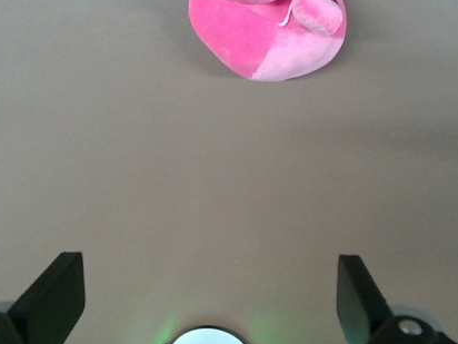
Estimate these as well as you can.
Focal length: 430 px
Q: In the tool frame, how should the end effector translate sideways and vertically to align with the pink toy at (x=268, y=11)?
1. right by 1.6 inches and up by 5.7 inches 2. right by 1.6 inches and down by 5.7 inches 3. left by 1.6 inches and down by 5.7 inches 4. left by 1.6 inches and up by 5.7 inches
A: 1
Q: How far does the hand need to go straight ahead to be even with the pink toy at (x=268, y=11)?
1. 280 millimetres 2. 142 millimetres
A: 1
